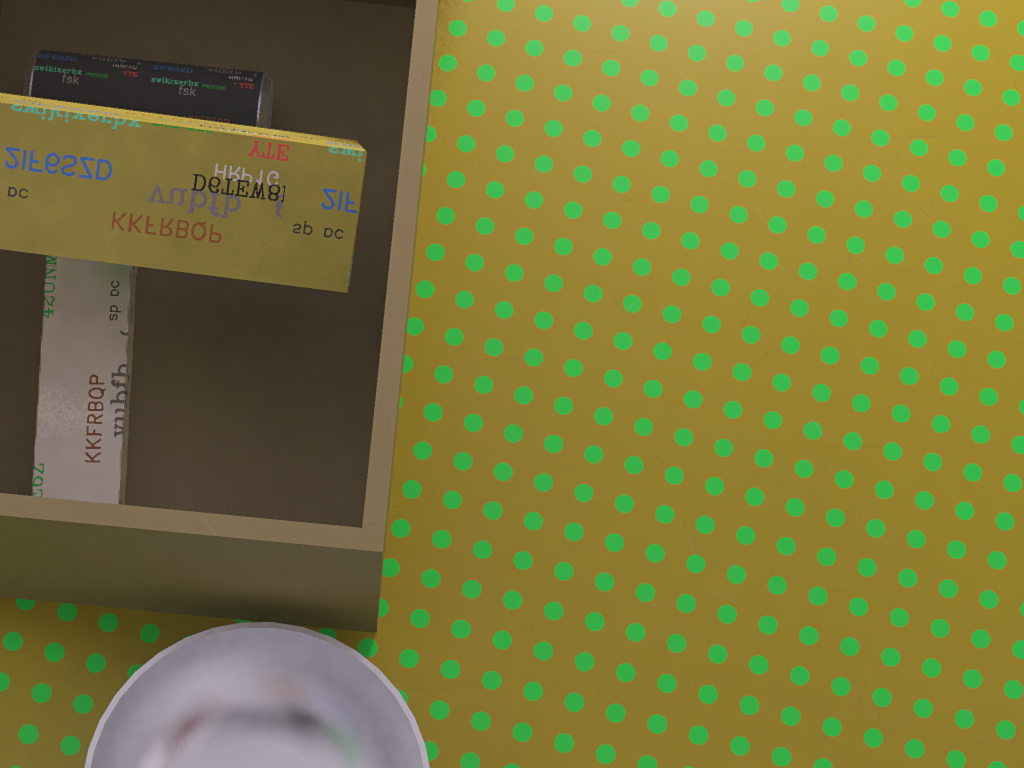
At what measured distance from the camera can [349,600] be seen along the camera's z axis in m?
1.455

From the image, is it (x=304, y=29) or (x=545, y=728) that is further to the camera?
(x=304, y=29)

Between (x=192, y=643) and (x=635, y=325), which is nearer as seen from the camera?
(x=192, y=643)

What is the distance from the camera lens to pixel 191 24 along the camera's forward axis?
1.620m

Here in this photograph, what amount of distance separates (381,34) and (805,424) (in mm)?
331

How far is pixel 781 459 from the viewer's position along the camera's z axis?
5.131 ft

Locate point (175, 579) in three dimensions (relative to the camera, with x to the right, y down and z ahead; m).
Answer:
(-0.172, 0.100, 1.444)

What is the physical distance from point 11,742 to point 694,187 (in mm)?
491

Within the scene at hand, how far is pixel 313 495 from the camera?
1.538 meters

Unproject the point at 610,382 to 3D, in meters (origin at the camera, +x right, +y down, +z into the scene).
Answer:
(0.055, -0.001, 1.572)

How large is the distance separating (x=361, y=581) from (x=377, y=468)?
0.243 ft

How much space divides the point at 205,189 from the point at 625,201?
289 millimetres

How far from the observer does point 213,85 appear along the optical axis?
1553mm

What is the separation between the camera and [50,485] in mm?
1490

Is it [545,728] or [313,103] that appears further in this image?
[313,103]

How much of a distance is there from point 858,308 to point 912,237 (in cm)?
5.5

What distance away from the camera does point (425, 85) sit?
1.436 metres

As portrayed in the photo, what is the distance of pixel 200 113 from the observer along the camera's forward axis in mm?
1548

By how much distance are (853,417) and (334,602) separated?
1.043 ft

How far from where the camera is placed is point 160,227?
1.418 meters

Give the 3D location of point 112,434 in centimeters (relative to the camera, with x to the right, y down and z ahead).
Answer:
(-21.2, 2.7, 150.1)
